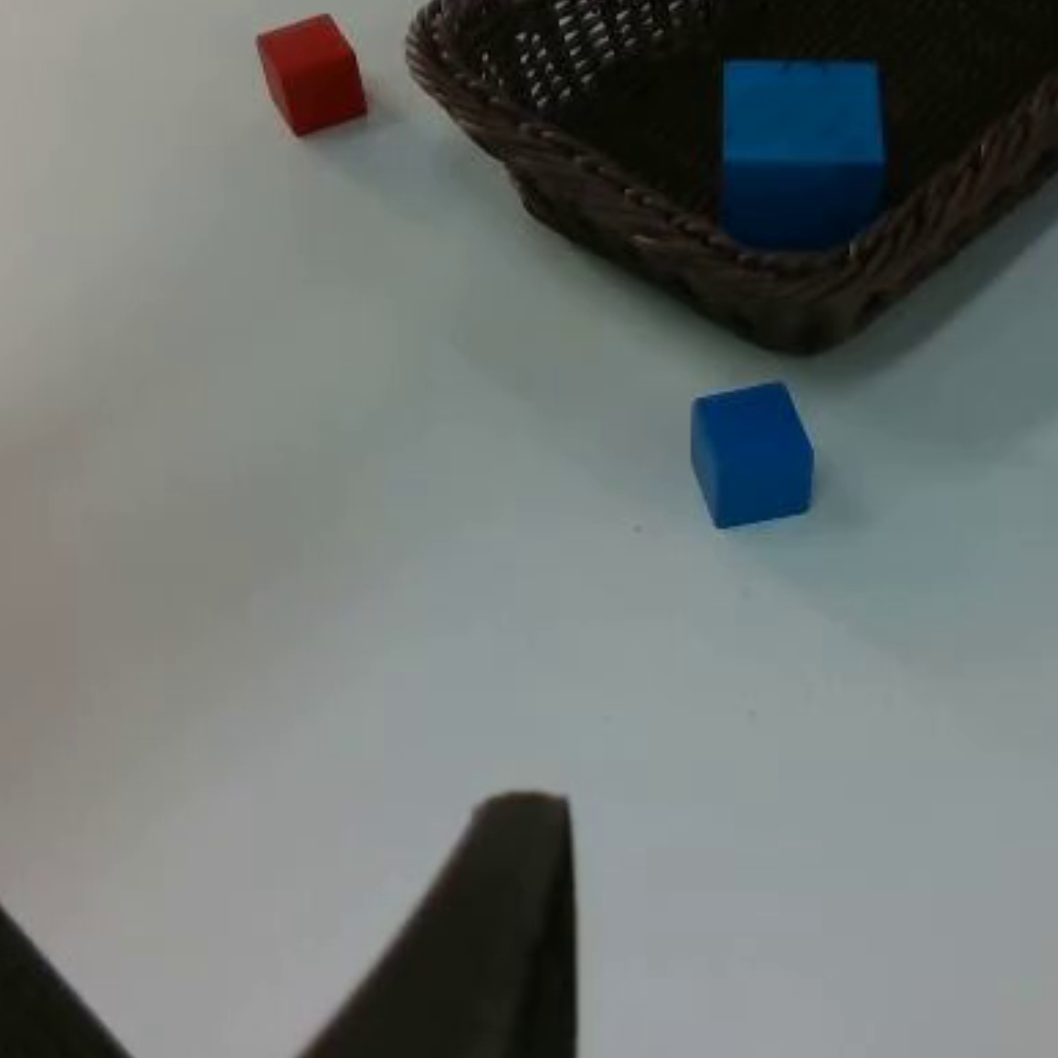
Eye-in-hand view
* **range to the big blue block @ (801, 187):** 20.3 inches.
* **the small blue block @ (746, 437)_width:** 1.4 inches.
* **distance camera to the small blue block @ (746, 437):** 19.1 inches.
